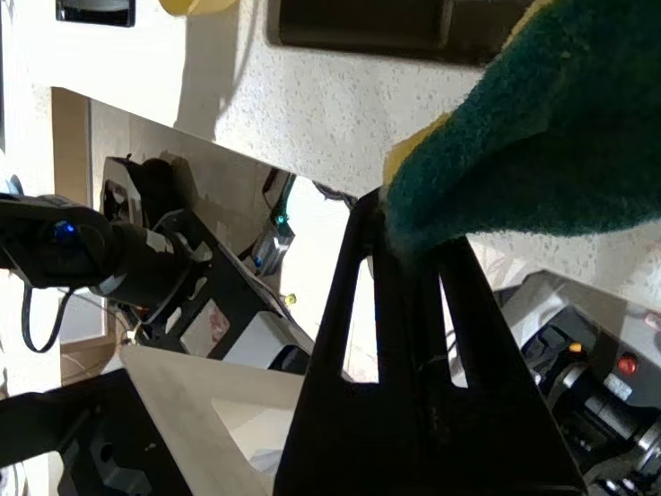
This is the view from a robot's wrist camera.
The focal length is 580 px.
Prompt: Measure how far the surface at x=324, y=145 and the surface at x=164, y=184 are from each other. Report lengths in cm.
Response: approximately 225.4 cm

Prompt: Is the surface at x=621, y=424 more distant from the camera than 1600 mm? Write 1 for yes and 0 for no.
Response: 0

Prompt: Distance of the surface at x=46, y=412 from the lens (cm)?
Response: approximately 29.5 cm

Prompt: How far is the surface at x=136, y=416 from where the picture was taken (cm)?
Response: approximately 29.6 cm

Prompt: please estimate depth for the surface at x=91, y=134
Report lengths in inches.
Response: approximately 135.2 in

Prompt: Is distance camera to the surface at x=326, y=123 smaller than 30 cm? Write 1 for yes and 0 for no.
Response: 0

